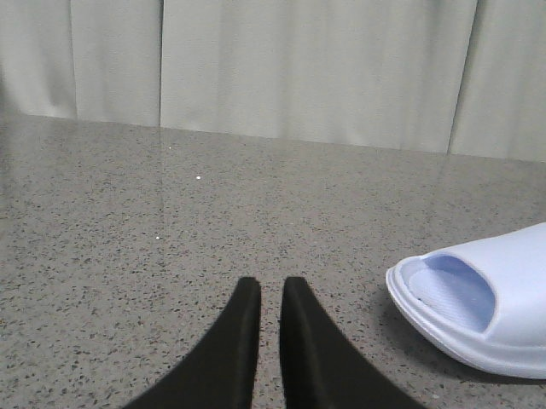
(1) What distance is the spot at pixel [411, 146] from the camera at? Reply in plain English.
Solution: About 63.8 cm from the camera.
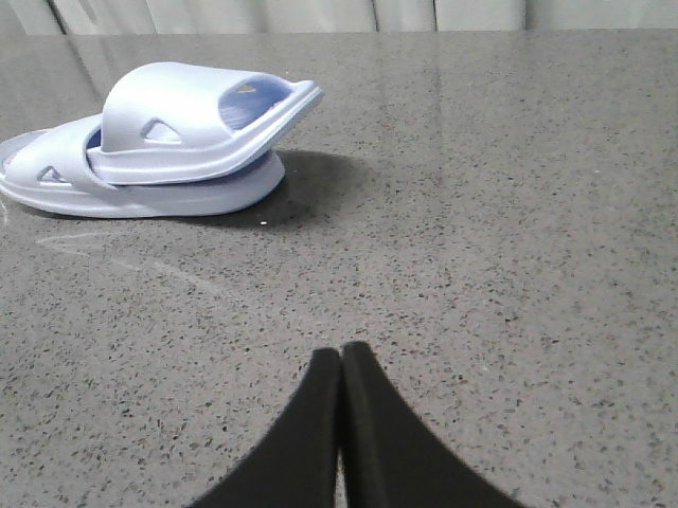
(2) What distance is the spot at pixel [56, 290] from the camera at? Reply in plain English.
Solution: About 32.8 cm from the camera.
